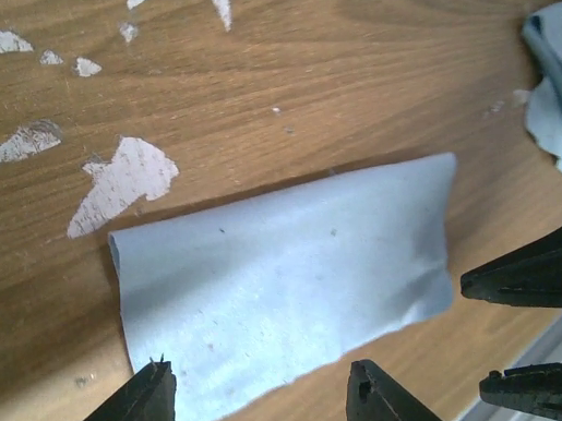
How far from the camera would you say the point at column 98, row 255 is in cm? Format: JSON
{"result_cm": 11.1}

How far from the camera would you say the point at column 181, row 352 is in cm? Format: JSON
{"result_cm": 12.6}

How far from the camera would you say the point at column 180, row 146 is in cm? Format: JSON
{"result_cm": 12.2}

How far from the camera would you say the point at column 16, row 56 is in cm? Format: JSON
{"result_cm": 9.8}

